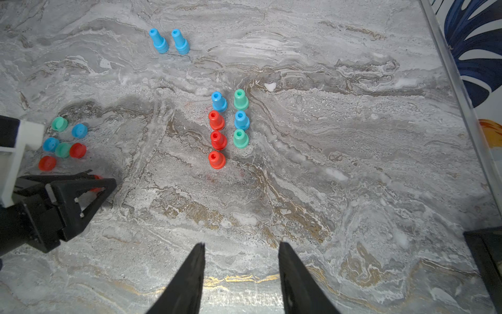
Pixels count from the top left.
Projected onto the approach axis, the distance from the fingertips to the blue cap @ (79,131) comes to 0.249 m.
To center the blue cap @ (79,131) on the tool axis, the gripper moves 0.312 m to the left and 0.026 m down.
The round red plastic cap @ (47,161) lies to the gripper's left.
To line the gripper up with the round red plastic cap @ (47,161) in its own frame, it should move 0.361 m to the left and 0.069 m down.
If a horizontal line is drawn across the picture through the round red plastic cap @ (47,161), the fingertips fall below it.
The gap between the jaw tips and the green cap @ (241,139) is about 0.188 m.
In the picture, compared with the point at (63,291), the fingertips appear higher.
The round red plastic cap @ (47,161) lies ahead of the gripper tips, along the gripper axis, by 0.216 m.
